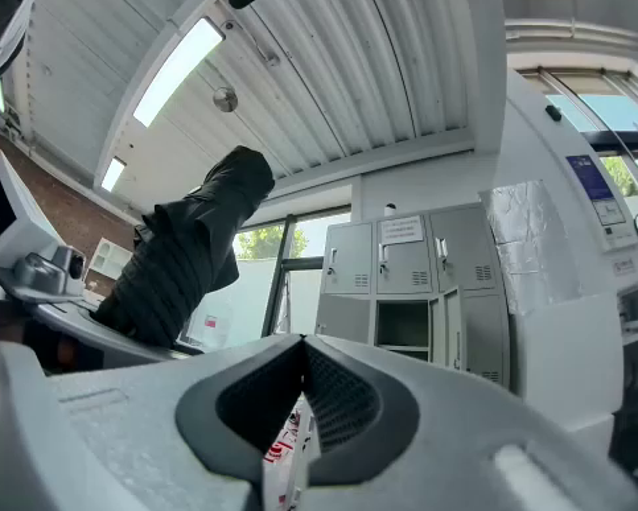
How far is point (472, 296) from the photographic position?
738mm

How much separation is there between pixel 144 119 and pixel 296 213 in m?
1.889

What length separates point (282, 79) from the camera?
122.1cm

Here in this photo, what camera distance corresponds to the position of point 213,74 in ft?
3.723

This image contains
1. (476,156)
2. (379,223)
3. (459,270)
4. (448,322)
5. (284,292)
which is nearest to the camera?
(448,322)

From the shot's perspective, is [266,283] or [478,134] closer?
[478,134]

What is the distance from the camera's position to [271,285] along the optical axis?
2091 millimetres

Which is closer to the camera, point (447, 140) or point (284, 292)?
point (447, 140)

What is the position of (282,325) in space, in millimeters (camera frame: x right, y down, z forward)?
(-369, 713, 1958)

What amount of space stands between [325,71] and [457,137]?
4.032 ft

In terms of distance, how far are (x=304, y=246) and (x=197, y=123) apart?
5.803 ft

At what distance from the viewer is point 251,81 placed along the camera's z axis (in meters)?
1.223

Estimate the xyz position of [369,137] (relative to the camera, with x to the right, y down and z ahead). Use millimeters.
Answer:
(481, -1096, 1664)

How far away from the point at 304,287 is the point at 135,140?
9.148 feet

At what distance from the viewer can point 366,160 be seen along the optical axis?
174.0 centimetres

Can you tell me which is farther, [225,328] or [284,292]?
[284,292]

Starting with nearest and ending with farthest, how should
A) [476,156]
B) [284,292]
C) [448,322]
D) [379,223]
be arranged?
[448,322], [379,223], [476,156], [284,292]

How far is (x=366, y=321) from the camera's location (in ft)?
3.018

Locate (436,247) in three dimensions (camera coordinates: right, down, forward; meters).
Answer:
(0.569, -0.032, 0.892)

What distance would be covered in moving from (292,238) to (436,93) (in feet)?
6.722

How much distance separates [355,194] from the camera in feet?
5.866

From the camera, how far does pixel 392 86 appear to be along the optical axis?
1.189 metres

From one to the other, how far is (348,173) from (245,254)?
1.688 m
